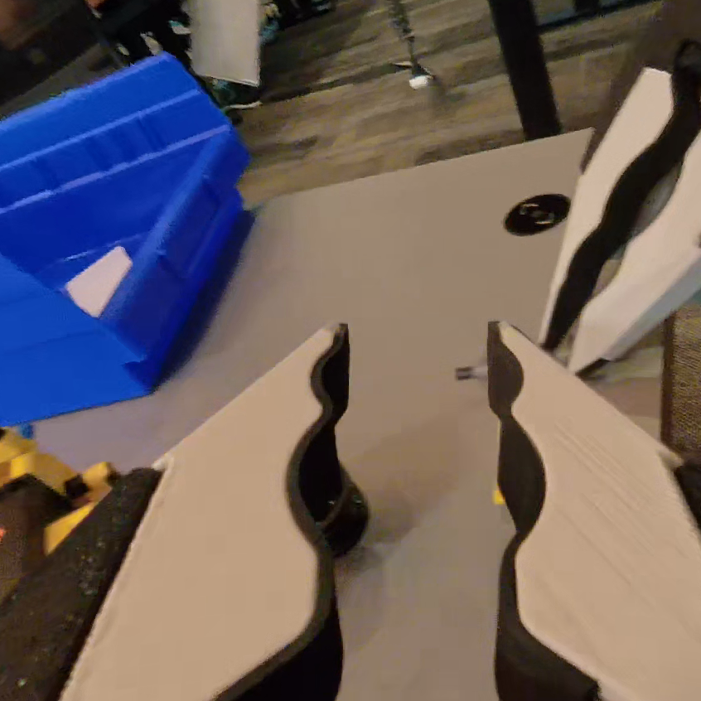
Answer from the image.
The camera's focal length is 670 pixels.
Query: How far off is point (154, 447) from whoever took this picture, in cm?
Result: Approximately 32.8 cm
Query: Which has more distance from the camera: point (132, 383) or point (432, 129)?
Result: Point (432, 129)
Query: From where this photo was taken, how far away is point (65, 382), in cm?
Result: Approximately 36.1 cm
